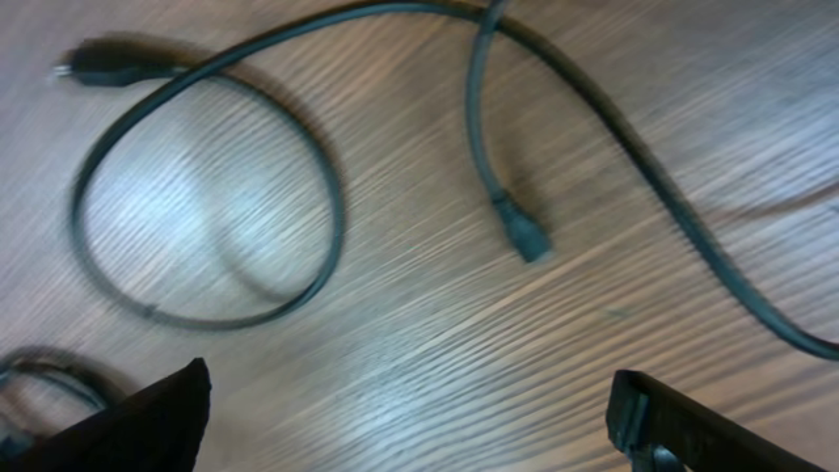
How far is the fingertip position from the black plug at (526,234)? No need to be exact.

The black plug at (526,234) is 13 cm away.

